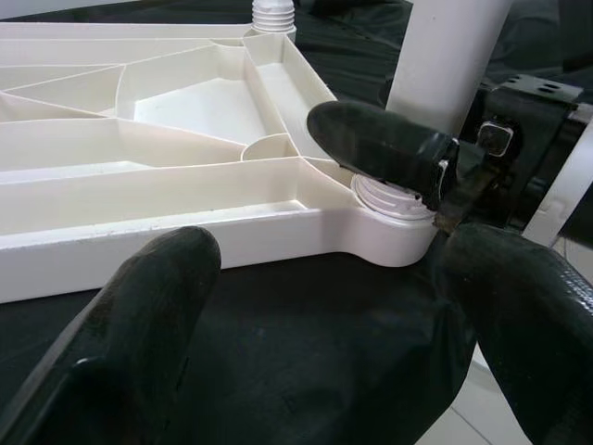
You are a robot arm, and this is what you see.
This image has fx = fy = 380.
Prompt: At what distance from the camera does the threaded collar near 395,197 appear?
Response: about 0.157 m

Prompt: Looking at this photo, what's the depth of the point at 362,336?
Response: about 0.155 m

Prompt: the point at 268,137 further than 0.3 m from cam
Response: no

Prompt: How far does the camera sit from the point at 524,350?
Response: about 0.068 m

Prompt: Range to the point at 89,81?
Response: about 0.253 m

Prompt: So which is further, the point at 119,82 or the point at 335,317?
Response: the point at 119,82

